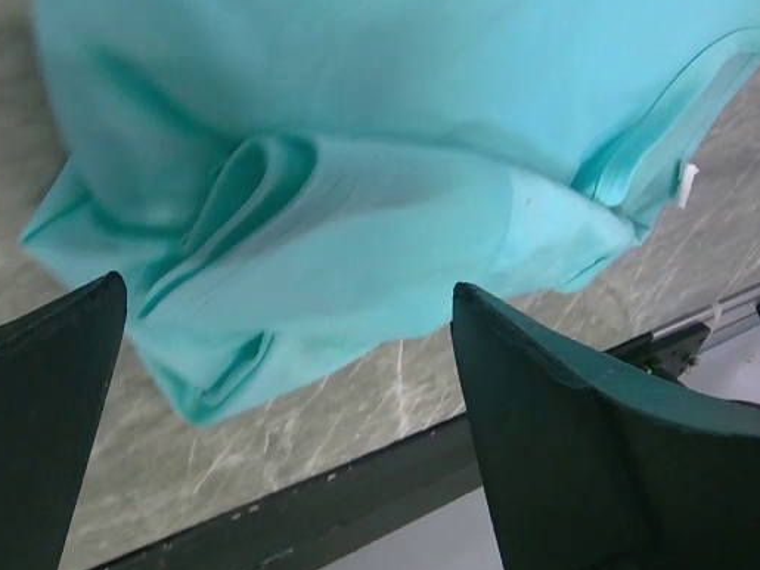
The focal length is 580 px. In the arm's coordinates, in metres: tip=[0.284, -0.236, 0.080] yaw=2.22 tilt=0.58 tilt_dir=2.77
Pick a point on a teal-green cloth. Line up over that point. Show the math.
Teal-green cloth: at (349, 92)
Spot straight below the gripper: (247, 243)
Offset right in the picture ≈ 0.058 m
Offset up in the picture ≈ 0.021 m
Picture right, in the arm's axes = (cos(yaw), sin(yaw)) = (cos(2.22), sin(2.22)) = (-0.605, 0.797)
Picture up, in the arm's axes = (-sin(yaw), cos(yaw)) = (-0.797, -0.605)
Move = offset right · picture right + offset up · picture up = 0.058 · (-0.605, 0.797) + 0.021 · (-0.797, -0.605) = (-0.052, 0.034) m
Goal = tip + move = (0.284, -0.236) + (-0.052, 0.034) = (0.232, -0.202) m
Length of the move = √((-0.052)² + 0.034²) = 0.062 m
Already lined up (within 0.02 m)? 0.062 ≥ 0.02, so no
